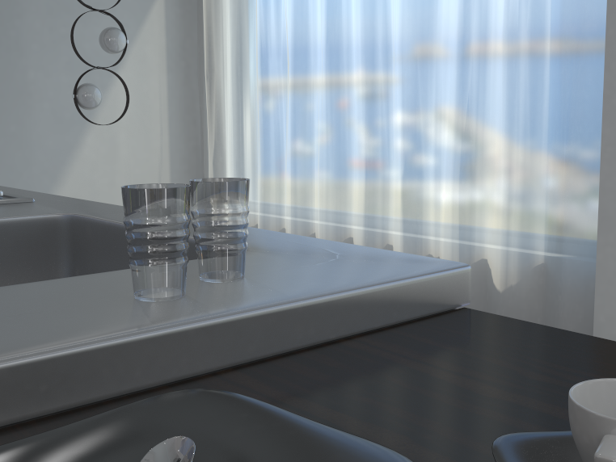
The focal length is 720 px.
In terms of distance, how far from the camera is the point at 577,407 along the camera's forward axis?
432 millimetres

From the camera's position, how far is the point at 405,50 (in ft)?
12.3

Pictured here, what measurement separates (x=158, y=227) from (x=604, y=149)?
2599 mm

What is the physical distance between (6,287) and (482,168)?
9.75 feet

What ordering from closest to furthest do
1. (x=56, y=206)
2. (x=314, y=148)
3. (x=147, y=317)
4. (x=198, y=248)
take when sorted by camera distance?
(x=147, y=317)
(x=198, y=248)
(x=56, y=206)
(x=314, y=148)

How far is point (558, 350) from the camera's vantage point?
75 centimetres

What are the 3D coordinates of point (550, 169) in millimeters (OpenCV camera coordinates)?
(1100, -281, 3241)

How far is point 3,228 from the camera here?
1.53 m

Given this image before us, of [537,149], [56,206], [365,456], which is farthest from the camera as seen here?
[537,149]

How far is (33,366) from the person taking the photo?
58 cm

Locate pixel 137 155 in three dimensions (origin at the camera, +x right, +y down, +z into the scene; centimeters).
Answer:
(-125, -55, 524)

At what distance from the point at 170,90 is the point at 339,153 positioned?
174 centimetres

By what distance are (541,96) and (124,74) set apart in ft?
10.1

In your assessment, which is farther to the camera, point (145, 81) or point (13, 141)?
point (145, 81)

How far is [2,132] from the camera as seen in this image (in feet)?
15.2

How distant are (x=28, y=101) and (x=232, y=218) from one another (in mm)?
4336

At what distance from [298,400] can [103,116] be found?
4.74m

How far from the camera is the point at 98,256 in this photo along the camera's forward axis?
4.97 ft

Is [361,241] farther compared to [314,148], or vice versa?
[314,148]

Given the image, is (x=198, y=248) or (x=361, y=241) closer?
(x=198, y=248)

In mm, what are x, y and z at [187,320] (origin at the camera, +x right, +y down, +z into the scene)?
(-114, 84, 679)

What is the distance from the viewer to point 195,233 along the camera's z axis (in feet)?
2.76

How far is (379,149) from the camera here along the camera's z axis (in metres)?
4.01
